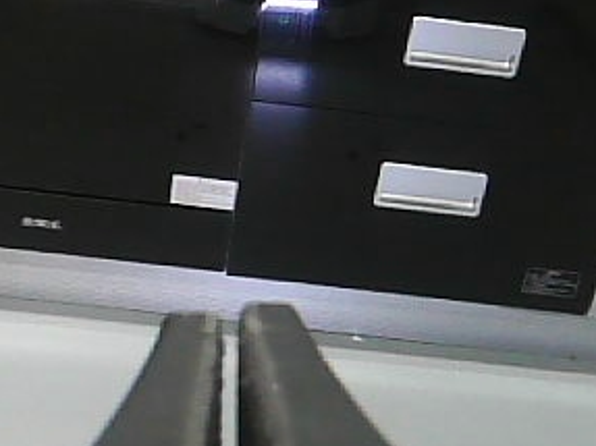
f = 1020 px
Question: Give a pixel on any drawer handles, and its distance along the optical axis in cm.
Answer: (462,46), 148 centimetres

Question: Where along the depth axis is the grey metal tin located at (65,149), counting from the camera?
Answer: not found

